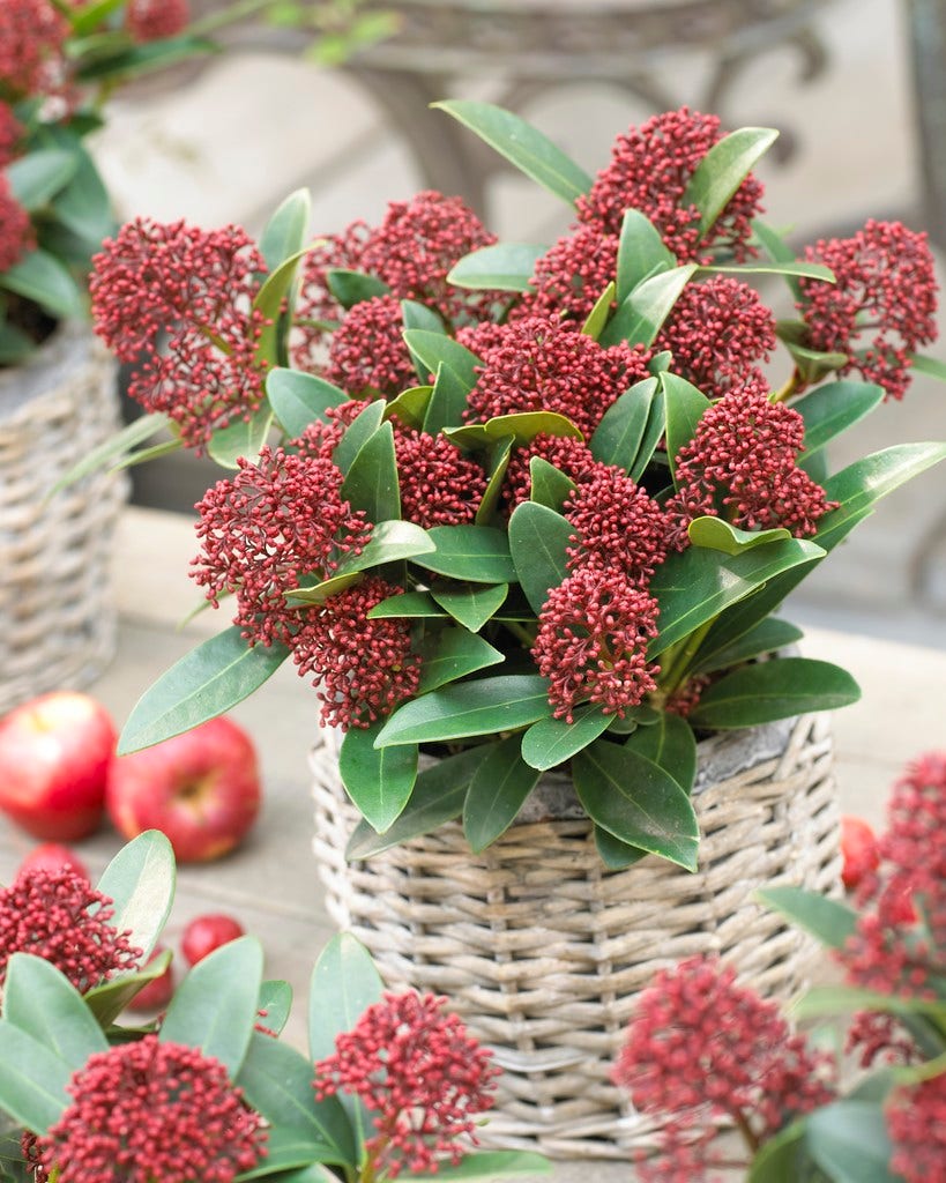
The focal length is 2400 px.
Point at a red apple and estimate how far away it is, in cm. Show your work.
Position in the image: (190, 790)
Edges: (106, 806), (258, 775)
Size in the image = √((258 - 106)² + (806 - 775)²) = 155 px
Actual size ≈ 8.0 cm
Depth = focal length × actual size / size in the image = 2400 × 8.0 / 155 = 123.9 cm
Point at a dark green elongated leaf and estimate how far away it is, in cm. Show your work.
Position in the image: (469, 709)
Edges: (375, 741), (548, 691)
Size in the image = √((548 - 375)² + (741 - 691)²) = 180 px
Actual size ≈ 6.7 cm
Depth = focal length × actual size / size in the image = 2400 × 6.7 / 180 = 89.3 cm
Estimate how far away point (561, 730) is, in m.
0.890
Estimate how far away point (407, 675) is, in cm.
91.1
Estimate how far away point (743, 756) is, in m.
0.971
